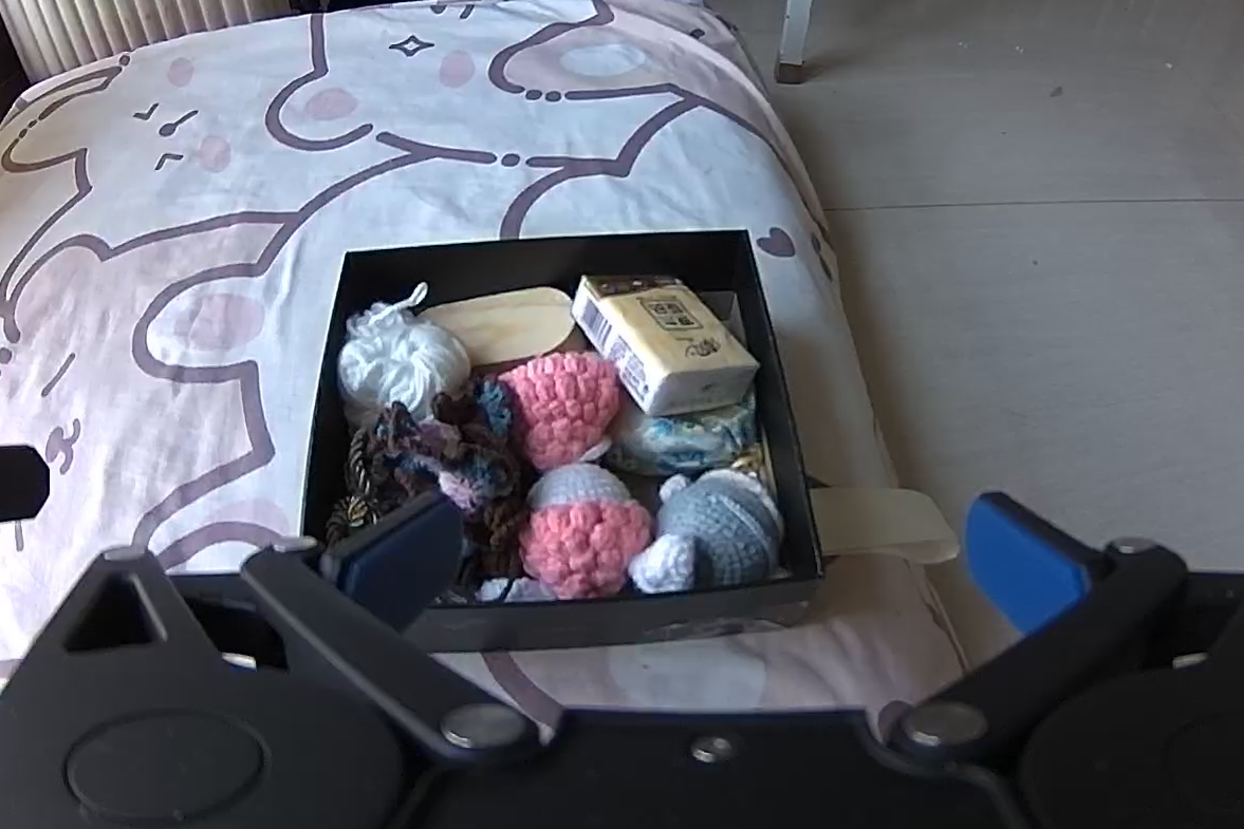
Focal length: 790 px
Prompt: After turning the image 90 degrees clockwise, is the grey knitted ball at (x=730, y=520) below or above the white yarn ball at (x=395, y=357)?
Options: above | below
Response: below

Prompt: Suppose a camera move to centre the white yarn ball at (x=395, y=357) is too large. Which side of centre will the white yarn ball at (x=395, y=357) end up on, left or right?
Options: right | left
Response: right

